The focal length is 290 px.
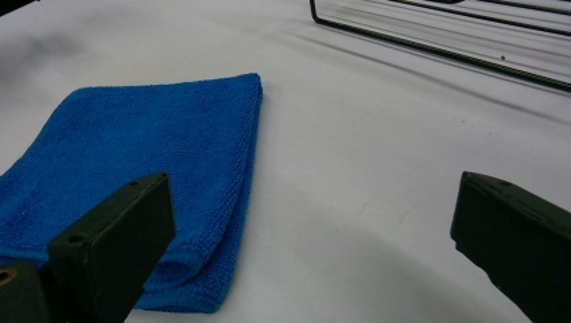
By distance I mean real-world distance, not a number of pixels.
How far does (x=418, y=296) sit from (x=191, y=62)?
25.3 cm

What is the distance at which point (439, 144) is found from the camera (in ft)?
0.546

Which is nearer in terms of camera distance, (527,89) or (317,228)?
(317,228)

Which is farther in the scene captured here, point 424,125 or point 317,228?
point 424,125

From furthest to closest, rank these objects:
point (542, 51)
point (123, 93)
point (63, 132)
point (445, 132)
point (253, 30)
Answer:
point (253, 30), point (123, 93), point (63, 132), point (542, 51), point (445, 132)

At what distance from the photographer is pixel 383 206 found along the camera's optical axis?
0.150 metres

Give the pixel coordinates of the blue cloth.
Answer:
(144, 167)

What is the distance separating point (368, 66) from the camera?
0.219 meters

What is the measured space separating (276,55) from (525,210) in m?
0.218

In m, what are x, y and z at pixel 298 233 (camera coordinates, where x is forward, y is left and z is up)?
(0.150, -0.007, -0.037)

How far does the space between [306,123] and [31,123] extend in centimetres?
24.8

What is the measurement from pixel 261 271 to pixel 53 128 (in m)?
0.195

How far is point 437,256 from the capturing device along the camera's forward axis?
131mm

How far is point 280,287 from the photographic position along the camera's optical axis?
135 millimetres

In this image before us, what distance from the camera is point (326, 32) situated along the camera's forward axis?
0.841 feet

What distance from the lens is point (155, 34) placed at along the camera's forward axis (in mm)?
319

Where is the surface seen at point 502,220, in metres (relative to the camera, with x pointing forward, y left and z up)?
(0.073, -0.055, -0.015)

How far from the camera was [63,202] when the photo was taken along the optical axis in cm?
17.5
